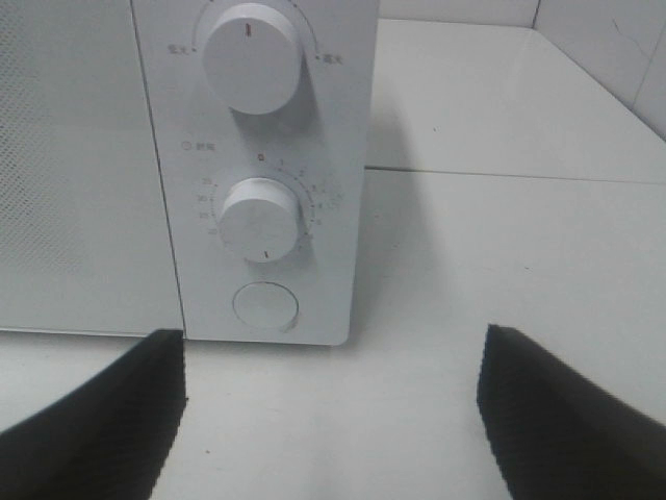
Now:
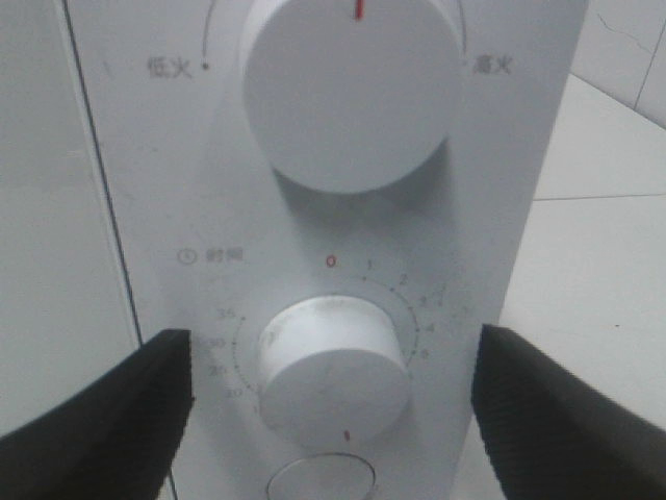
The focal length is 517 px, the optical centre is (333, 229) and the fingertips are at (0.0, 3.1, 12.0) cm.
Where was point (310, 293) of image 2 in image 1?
[251, 175]
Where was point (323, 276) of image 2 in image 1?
[257, 166]
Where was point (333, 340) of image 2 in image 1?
[254, 195]
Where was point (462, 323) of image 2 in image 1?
[338, 204]
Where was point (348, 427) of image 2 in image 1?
[266, 249]
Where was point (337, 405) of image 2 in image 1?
[259, 234]
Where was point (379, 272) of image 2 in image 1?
[287, 167]
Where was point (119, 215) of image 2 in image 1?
[154, 119]
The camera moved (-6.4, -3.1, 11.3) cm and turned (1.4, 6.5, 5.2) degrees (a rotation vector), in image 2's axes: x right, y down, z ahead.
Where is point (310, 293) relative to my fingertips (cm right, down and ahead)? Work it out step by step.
Same point in image 1: (251, 175)
Lens distortion: small
With the camera's turn undone = (251, 175) rotated by (-1.4, -6.5, -5.2) degrees = (186, 197)
Shift in x = 186 - 310 = -124 px
Pixels from centre = 186 - 333 = -147 px
Depth = (focal length · move right - pixels from centre · move ahead) / shift = (517 · (-6.4) - (-147) · 11.3) / (-124) = (-3308.8 - (-1661.1)) / (-124) = -1647.7 / (-124) = 13.3 cm
Right of the camera = (x - centre x) · depth / focal length = (310 - 333) · 13.3 / 517 = -0.6 cm
Down from the camera = (y - centre y) · depth / focal length = (293 - 229) · 13.3 / 517 = 1.6 cm
From the fingertips = (right, down, depth) - fingertips = (-0.6, 1.6, 13.3) - (0.0, 3.1, 12.0) = (-0.6, -1.5, 1.3) cm
Between the fingers? no
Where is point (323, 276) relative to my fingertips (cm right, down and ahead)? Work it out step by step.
Same point in image 1: (257, 166)
Lens distortion: small
With the camera's turn undone = (257, 166) rotated by (-1.4, -6.5, -5.2) degrees = (191, 187)
Shift in x = 191 - 323 = -132 px
Pixels from centre = 191 - 333 = -142 px
Depth = (focal length · move right - pixels from centre · move ahead) / shift = (517 · (-6.4) - (-142) · 11.3) / (-132) = (-3308.8 - (-1604.6)) / (-132) = -1704.2 / (-132) = 12.9 cm
Right of the camera = (x - centre x) · depth / focal length = (323 - 333) · 12.9 / 517 = -0.2 cm
Down from the camera = (y - centre y) · depth / focal length = (276 - 229) · 12.9 / 517 = 1.2 cm
From the fingertips = (right, down, depth) - fingertips = (-0.2, 1.2, 12.9) - (0.0, 3.1, 12.0) = (-0.2, -1.9, 0.9) cm
Between the fingers? no
